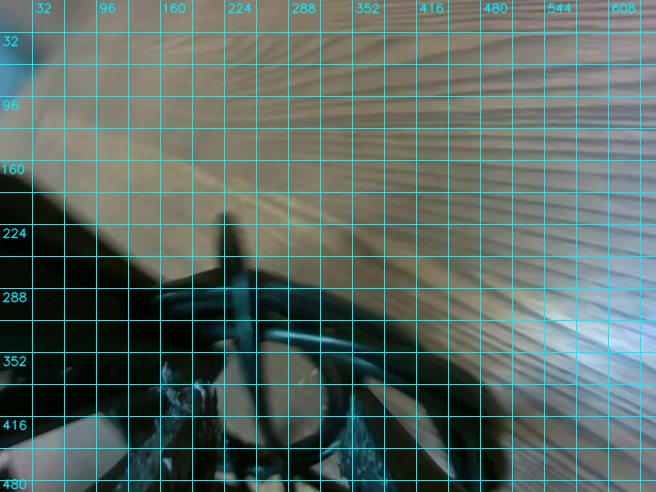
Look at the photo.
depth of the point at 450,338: 21.1 cm
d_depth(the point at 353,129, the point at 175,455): 22.1 cm
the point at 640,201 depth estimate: 18.3 cm
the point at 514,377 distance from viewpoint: 19.1 cm
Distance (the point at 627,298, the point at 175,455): 17.7 cm
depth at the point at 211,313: 12.0 cm
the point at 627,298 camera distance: 17.7 cm
